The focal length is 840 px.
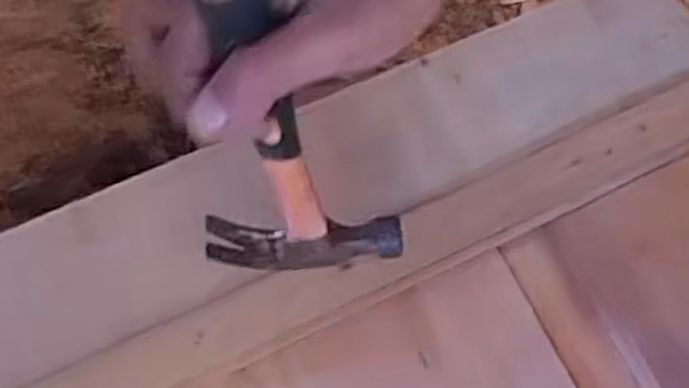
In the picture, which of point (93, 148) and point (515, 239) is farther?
point (93, 148)

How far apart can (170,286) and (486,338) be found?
198 millimetres

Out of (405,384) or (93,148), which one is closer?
(405,384)

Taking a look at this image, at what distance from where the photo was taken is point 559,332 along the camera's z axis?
53.2 centimetres

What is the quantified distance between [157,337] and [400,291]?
148 millimetres

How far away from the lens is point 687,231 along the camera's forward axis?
544mm

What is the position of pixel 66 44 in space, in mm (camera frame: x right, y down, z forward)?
(-341, -185, 1074)

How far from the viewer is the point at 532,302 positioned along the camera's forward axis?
0.535m

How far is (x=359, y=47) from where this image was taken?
0.946ft

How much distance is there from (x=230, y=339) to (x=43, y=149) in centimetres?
53.1

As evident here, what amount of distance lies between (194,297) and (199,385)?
0.052 m

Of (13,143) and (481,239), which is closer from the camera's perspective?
(481,239)

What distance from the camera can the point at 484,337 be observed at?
0.526 m

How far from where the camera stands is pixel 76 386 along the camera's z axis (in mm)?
500

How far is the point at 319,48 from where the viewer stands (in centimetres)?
28.6

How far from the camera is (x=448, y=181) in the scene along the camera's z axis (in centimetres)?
54.3

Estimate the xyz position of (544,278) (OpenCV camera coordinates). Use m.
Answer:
(0.132, 0.055, 0.540)

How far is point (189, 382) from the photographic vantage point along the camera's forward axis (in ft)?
1.652

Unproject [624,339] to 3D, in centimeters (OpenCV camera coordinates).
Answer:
(18.2, 9.4, 53.0)

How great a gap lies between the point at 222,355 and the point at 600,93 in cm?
30.0

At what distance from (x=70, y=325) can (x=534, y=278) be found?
0.942 ft
